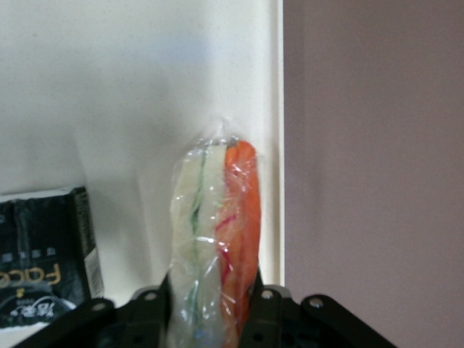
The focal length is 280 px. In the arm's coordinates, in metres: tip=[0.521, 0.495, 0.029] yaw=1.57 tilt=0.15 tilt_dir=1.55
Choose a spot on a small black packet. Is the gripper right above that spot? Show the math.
Small black packet: at (51, 273)
Going straight down, the gripper lands at: (217, 270)
Gap right in the picture: about -0.087 m
Gap up in the picture: about 0.004 m
Picture right, in the arm's axes = (cos(yaw), sin(yaw)) = (cos(1.57), sin(1.57)) = (0.001, 1.000)
Picture up, in the arm's axes = (-sin(yaw), cos(yaw)) = (-1.000, 0.001)
Move = gap right * picture right + gap up * picture up = -0.087 * (0.001, 1.000) + 0.004 * (-1.000, 0.001) = (-0.004, -0.087) m
Goal = tip + move = (0.521, 0.495) + (-0.004, -0.087) = (0.517, 0.408) m
Distance to move = sqrt((-0.004)^2 + (-0.087)^2) = 0.087 m
Lined up (within 0.02 m)? 0.087 >= 0.02, so no
